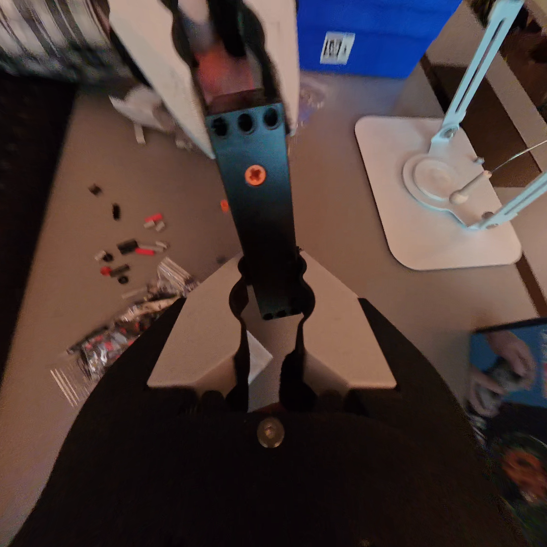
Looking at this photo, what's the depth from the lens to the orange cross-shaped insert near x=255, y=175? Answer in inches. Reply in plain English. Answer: Maybe 3.4 in.
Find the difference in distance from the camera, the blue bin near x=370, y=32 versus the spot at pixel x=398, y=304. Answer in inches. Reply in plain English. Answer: Depth difference is 2.7 in.
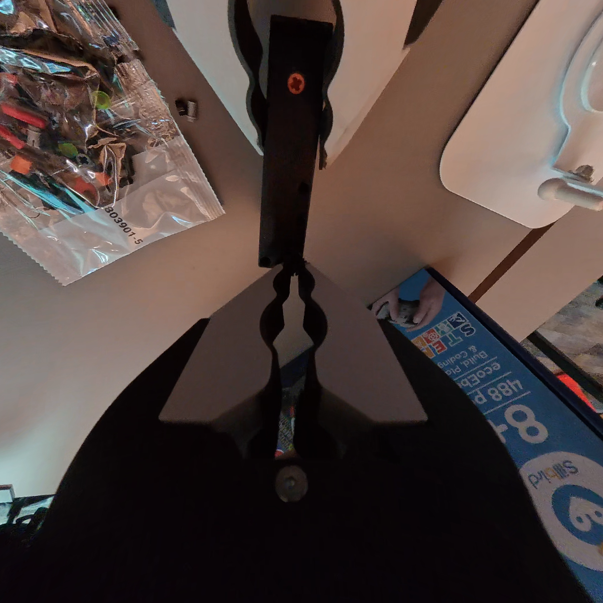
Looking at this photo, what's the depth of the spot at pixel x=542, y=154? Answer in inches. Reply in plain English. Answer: Maybe 8.9 in.
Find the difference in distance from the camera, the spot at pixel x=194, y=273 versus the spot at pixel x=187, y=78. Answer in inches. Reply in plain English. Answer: Depth difference is 3.2 in.
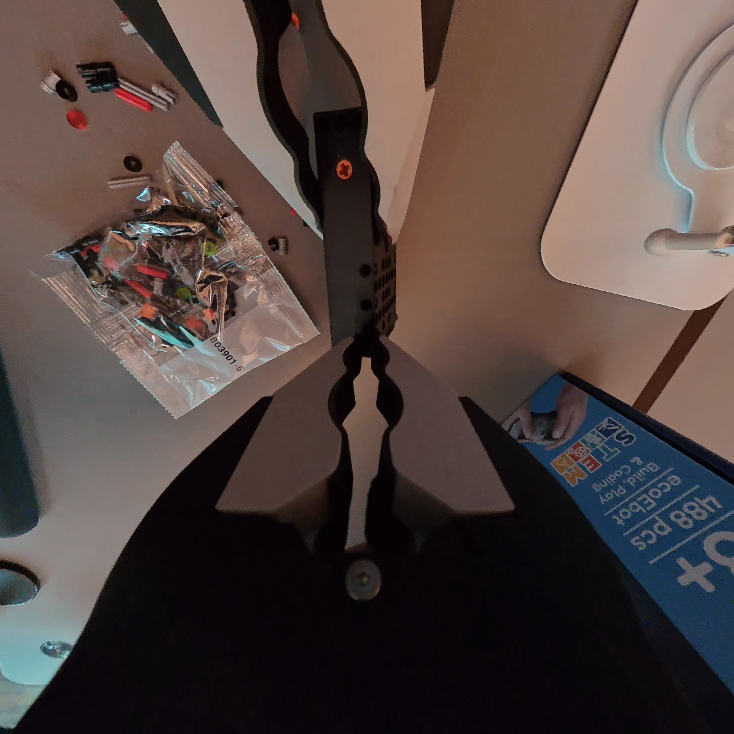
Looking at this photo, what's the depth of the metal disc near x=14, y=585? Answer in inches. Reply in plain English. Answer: Maybe 11.5 in.
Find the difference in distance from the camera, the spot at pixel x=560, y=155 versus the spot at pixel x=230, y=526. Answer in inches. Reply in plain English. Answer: Depth difference is 5.2 in.
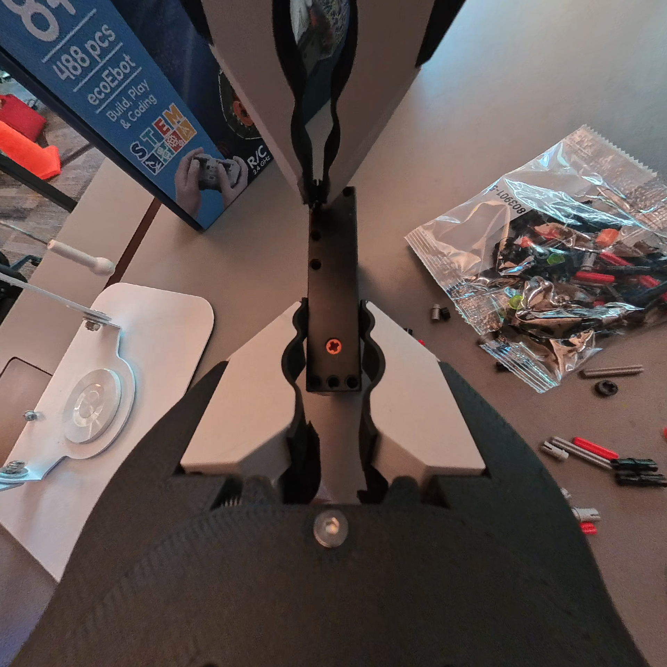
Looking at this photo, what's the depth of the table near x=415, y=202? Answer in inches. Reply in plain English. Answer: Maybe 8.4 in.
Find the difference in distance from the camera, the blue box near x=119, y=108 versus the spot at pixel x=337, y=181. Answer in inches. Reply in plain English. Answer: Depth difference is 2.6 in.
